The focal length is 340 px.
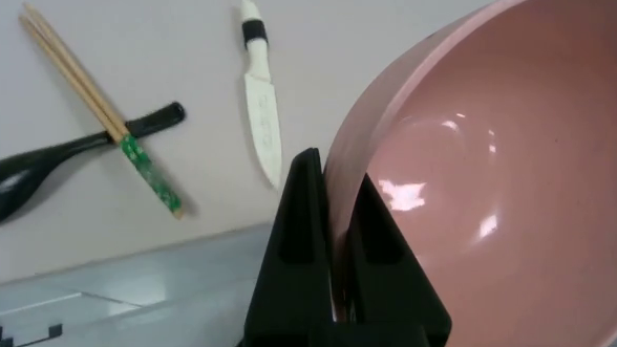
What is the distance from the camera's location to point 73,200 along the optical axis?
25.0 cm

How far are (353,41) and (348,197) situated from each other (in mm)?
349

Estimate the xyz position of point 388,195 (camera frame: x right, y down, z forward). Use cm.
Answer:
(3.7, 1.0, 15.8)

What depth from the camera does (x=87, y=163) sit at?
263 millimetres

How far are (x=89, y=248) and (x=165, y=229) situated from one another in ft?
0.171

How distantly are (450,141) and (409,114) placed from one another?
26 mm

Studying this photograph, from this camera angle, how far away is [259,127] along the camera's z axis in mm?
307

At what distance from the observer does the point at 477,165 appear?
0.164 m

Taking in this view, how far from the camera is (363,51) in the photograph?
39.1 centimetres

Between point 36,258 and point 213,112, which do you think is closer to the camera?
point 36,258

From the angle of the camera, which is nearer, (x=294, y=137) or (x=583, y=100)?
(x=583, y=100)

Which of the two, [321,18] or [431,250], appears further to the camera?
[321,18]

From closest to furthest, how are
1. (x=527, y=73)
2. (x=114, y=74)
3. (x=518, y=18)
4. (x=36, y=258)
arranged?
(x=518, y=18), (x=527, y=73), (x=36, y=258), (x=114, y=74)

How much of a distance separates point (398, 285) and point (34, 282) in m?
0.261

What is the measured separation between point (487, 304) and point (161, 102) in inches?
11.24

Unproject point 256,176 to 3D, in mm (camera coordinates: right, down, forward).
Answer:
(-45, 3, 294)

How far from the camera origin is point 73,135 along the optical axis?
0.883 ft

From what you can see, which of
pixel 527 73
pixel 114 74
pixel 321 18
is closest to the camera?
pixel 527 73

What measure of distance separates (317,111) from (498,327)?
24.1 centimetres

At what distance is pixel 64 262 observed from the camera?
0.233m

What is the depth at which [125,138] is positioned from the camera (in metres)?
0.259

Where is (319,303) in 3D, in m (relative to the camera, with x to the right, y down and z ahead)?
(0.002, 0.026, 0.067)

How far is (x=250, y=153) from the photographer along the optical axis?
301 millimetres
